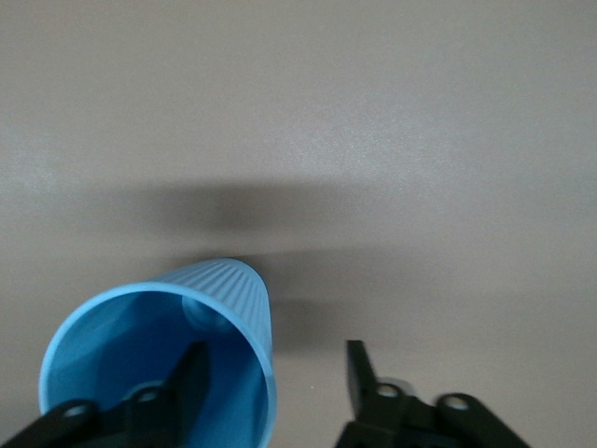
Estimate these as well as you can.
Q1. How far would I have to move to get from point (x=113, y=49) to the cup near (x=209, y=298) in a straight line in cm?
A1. 17.1

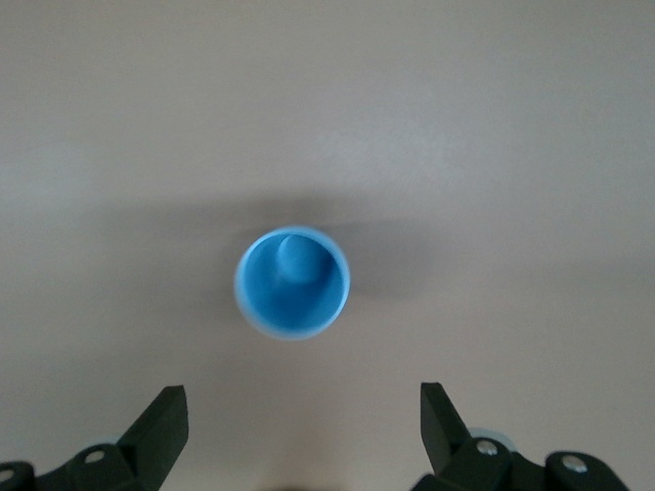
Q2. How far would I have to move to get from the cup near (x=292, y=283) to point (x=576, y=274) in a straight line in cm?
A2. 28.4

